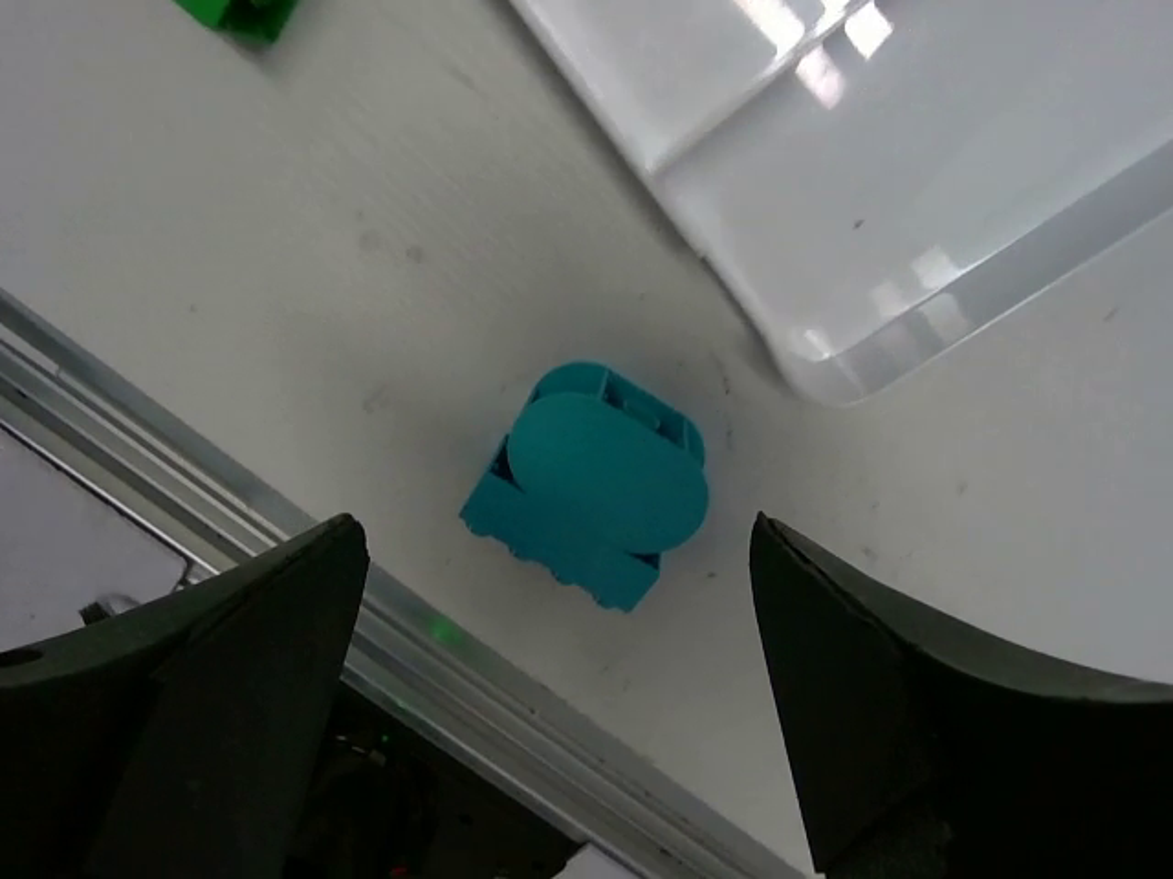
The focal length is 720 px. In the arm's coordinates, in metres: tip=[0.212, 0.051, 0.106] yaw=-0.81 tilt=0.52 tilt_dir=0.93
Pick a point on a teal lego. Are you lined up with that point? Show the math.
Teal lego: pixel (592, 489)
Where the gripper would land: (587, 426)
Offset right in the image ≈ 0.002 m
Offset up in the image ≈ -0.021 m
Image right, in the arm's axes = (cos(yaw), sin(yaw)) = (cos(-0.81), sin(-0.81)) = (0.689, -0.724)
Image up, in the arm's axes = (-sin(yaw), cos(yaw)) = (0.724, 0.689)
Move = offset right × image right + offset up × image up = 0.002 × (0.689, -0.724) + (-0.021) × (0.724, 0.689) = (-0.014, -0.016) m
Target = tip + move = (0.212, 0.051) + (-0.014, -0.016) = (0.198, 0.035) m
Length of the move = √((-0.014)² + (-0.016)²) = 0.021 m
Lined up (within 0.02 m)? 0.021 ≥ 0.02, so no
